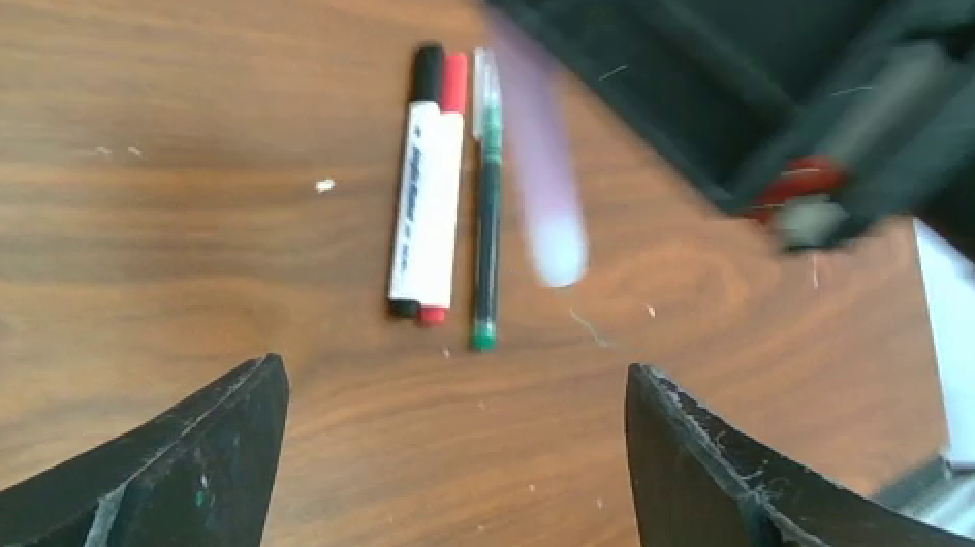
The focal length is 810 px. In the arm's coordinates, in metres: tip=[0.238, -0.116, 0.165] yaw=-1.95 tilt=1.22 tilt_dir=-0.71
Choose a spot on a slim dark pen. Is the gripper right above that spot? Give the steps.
Slim dark pen: at (484, 207)
Going straight down, the gripper lands at: (150, 407)
Gap right in the image ≈ 0.138 m
Gap up in the image ≈ 0.094 m
Image right, in the arm's axes = (cos(yaw), sin(yaw)) = (cos(-1.95), sin(-1.95)) = (-0.370, -0.929)
Image up, in the arm's axes = (-sin(yaw), cos(yaw)) = (0.929, -0.370)
Move = gap right × image right + gap up × image up = 0.138 × (-0.370, -0.929) + 0.094 × (0.929, -0.370) = (0.036, -0.163) m
Target = tip + move = (0.238, -0.116) + (0.036, -0.163) = (0.274, -0.279) m
Distance to move = √(0.036² + (-0.163)²) = 0.167 m
Lined up (within 0.02 m)? 0.167 ≥ 0.02, so no
